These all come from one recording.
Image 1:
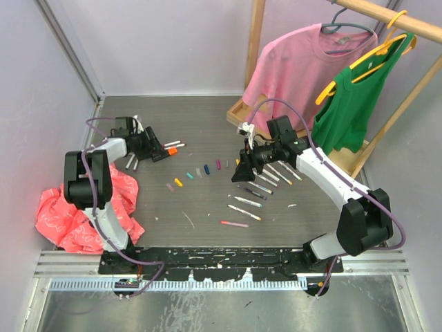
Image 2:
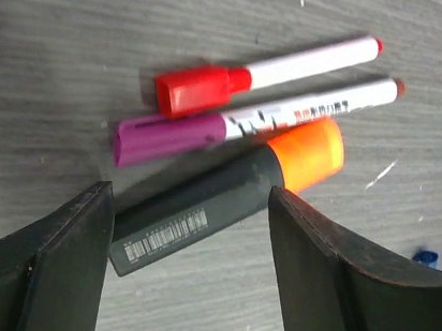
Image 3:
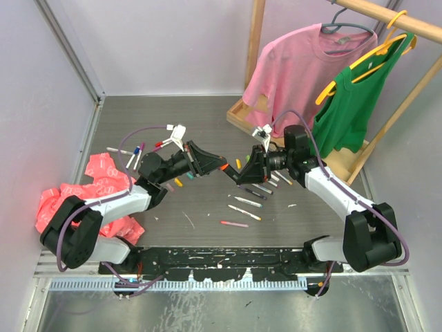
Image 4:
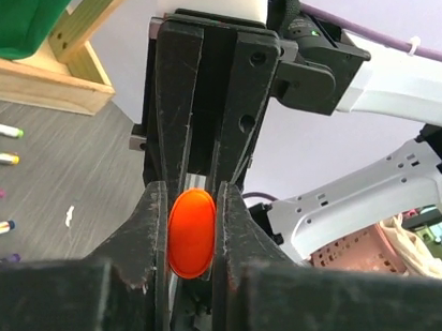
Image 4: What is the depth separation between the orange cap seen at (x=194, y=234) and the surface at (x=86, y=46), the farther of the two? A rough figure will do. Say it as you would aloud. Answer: fifty centimetres
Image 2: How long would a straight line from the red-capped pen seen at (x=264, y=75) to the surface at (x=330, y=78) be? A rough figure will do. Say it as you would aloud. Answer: four centimetres
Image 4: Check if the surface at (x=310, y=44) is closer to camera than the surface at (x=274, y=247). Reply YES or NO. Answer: NO
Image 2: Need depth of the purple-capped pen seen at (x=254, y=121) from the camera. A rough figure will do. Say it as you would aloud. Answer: sixteen centimetres
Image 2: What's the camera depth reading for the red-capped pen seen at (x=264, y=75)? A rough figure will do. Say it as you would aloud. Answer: sixteen centimetres
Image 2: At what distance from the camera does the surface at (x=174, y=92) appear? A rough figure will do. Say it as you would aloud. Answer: thirteen centimetres
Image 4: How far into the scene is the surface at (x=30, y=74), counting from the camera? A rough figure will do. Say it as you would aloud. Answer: forty-eight centimetres
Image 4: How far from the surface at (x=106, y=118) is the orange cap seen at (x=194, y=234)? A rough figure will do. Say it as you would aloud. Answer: fifty-seven centimetres
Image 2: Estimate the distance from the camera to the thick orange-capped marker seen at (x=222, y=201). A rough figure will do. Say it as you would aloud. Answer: sixteen centimetres
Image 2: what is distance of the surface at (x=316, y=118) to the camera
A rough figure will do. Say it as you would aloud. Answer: eighteen centimetres
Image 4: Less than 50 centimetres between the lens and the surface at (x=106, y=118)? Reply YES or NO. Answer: NO
